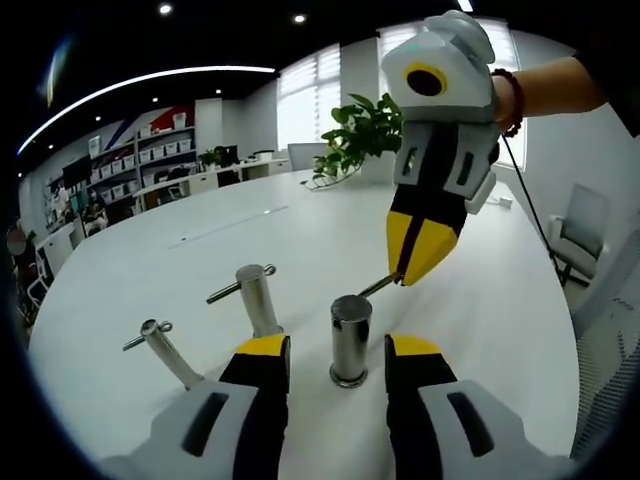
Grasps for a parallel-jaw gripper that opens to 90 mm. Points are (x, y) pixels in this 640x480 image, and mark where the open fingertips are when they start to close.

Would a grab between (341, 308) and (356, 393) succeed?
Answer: Yes

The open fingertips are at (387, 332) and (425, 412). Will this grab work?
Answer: No

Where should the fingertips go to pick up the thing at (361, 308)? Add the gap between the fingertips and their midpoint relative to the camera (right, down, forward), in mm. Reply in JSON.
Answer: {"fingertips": [[308, 325], [391, 373]], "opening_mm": 58, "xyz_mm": [7, 58, 106]}

